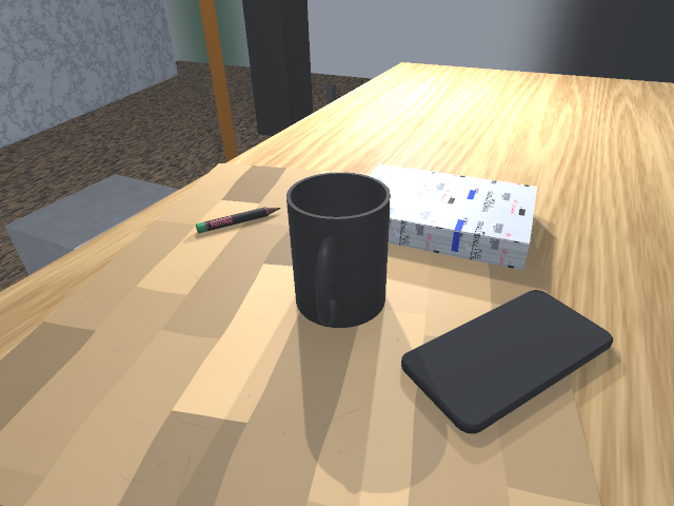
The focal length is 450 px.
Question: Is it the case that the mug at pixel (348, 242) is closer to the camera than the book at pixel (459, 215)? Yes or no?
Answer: Yes

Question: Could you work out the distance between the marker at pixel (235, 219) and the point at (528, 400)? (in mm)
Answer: 351

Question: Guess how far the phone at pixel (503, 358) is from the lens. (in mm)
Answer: 335

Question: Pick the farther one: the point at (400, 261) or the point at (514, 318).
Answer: point at (400, 261)

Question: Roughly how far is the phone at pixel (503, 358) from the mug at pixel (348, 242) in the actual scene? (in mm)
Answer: 143

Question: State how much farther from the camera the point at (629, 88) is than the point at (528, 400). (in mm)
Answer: 675

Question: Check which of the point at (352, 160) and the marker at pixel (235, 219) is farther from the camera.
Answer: point at (352, 160)

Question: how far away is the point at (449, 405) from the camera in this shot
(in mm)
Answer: 302

